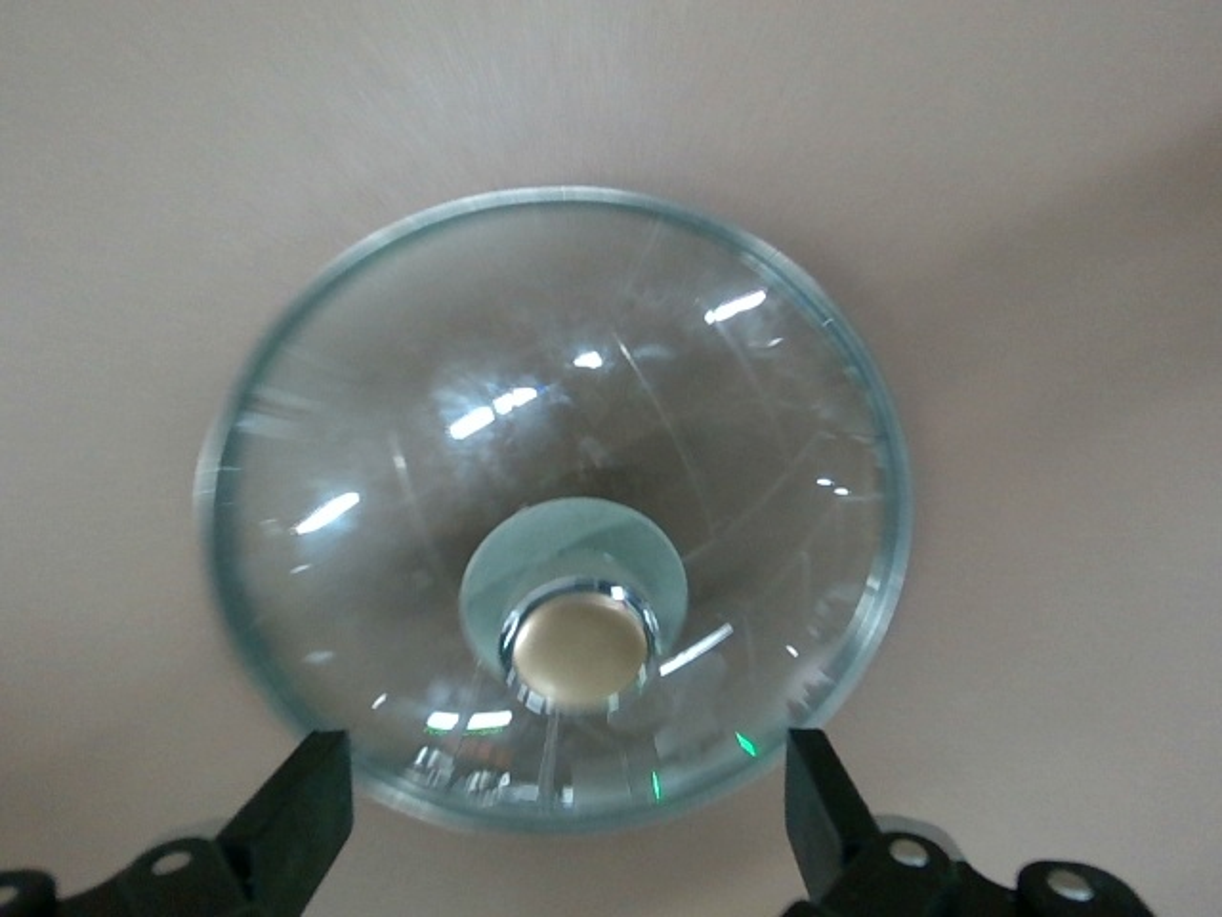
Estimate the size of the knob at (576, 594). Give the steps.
Real size ≈ 6.7 cm
Edge pixels: (505, 675), (646, 517)
Size in pixels = √((646 − 505)² + (675 − 517)²) = 212 px
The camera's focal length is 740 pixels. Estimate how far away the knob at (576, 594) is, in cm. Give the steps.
Distance = focal length × real size ÷ size in pixels = 740 × 6.7 ÷ 212 = 23.4 cm
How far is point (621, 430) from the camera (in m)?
0.25
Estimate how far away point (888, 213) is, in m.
0.23
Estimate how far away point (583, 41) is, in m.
0.21
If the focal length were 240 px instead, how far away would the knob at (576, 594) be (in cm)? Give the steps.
Distance = focal length × real size ÷ size in pixels = 240 × 6.7 ÷ 212 = 7.6 cm
